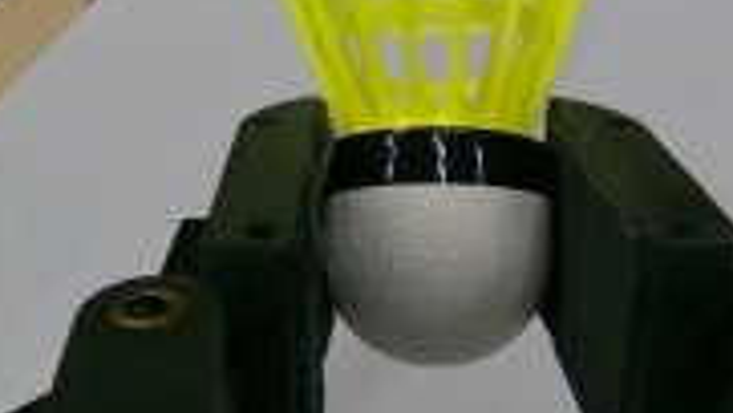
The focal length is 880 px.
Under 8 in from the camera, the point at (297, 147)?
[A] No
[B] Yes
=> [B] Yes
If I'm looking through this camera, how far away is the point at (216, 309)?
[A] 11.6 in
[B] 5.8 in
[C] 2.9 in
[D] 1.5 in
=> [C] 2.9 in
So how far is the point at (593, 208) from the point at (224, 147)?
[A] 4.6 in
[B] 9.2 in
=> [B] 9.2 in
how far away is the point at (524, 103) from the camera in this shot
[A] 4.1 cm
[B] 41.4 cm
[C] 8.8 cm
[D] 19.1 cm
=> [C] 8.8 cm
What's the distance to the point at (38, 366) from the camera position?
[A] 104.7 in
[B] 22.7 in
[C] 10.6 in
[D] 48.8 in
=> [C] 10.6 in
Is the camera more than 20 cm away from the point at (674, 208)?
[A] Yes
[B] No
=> [B] No
